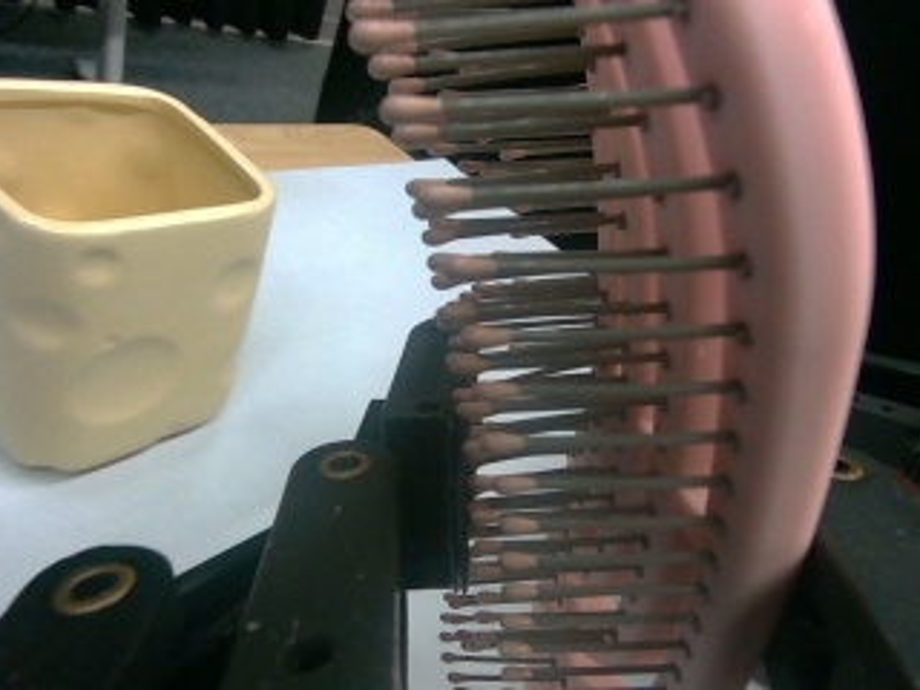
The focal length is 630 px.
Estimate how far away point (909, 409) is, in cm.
20.3
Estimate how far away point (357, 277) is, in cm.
39.0
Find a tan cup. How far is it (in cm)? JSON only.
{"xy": [93, 205], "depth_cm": 24.0}
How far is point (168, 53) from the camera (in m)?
1.879
